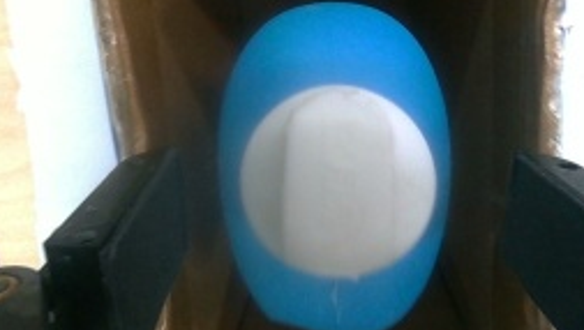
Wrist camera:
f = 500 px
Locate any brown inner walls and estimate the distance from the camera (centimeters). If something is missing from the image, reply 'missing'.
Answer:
(153, 63), 13.0 centimetres
